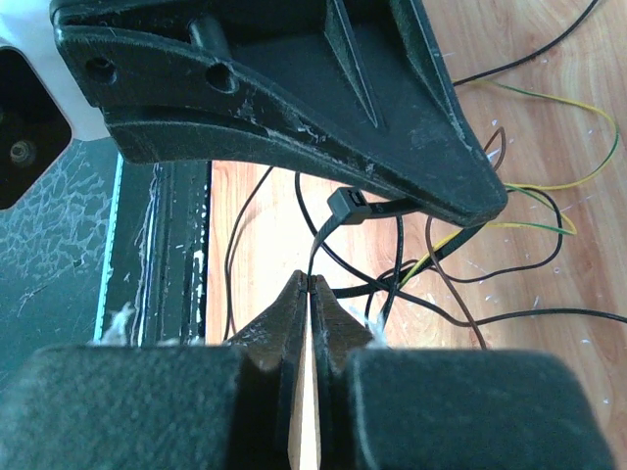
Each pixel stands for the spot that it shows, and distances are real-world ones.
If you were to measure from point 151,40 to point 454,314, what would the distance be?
213 millimetres

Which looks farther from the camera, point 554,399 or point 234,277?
point 234,277

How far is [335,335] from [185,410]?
0.058m

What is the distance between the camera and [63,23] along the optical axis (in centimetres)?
9.0

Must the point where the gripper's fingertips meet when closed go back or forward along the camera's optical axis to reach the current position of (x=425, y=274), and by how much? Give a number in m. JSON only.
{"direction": "forward", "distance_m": 0.098}

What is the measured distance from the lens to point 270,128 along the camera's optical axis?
0.108 meters

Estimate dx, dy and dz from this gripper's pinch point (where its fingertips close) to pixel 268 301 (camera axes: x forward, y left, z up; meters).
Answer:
(0.143, 0.026, -0.033)

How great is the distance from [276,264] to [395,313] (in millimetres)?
99

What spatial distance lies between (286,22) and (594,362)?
221 millimetres

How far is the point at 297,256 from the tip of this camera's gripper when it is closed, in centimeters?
14.3

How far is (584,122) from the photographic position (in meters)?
0.231

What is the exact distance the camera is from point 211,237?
1.103ft

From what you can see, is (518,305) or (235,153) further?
(518,305)

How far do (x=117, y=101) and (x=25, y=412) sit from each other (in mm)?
98

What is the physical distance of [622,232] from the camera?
0.208 meters

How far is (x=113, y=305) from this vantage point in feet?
1.199

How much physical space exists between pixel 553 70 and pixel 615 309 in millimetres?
155

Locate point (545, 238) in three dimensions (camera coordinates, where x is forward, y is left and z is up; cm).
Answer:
(22.3, -13.8, -0.4)

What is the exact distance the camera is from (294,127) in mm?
103

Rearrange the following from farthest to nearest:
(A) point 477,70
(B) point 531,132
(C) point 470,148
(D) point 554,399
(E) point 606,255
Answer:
(A) point 477,70 > (B) point 531,132 > (E) point 606,255 > (C) point 470,148 > (D) point 554,399

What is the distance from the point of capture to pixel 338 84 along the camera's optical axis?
10.8 cm

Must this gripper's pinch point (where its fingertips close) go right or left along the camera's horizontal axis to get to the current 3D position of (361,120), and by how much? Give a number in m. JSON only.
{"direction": "right", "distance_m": 0.020}

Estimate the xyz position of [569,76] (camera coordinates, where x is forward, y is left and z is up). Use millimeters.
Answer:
(241, -166, 100)

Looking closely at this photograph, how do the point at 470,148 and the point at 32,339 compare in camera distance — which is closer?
the point at 470,148

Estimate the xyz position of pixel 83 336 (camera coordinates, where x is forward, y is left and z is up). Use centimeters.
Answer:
(37.1, 22.3, -10.2)

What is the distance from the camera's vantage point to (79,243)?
0.415m

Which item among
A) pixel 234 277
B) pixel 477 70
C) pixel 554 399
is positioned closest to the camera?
pixel 554 399
